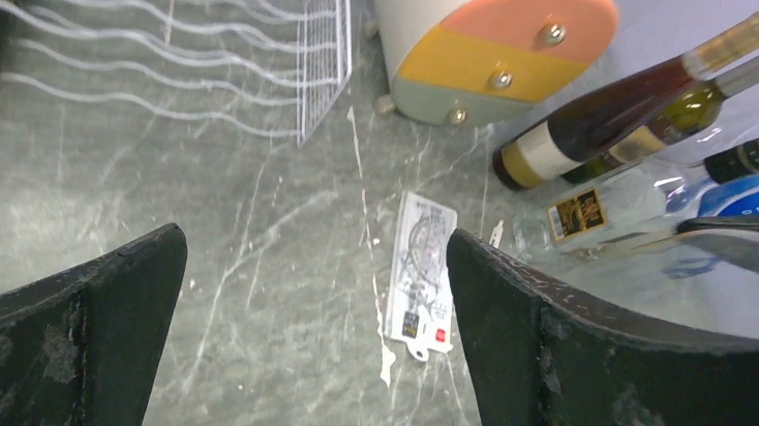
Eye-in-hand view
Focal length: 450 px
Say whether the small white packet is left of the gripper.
no

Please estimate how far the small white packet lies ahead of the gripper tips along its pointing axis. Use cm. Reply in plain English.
13.2 centimetres along the approach axis.

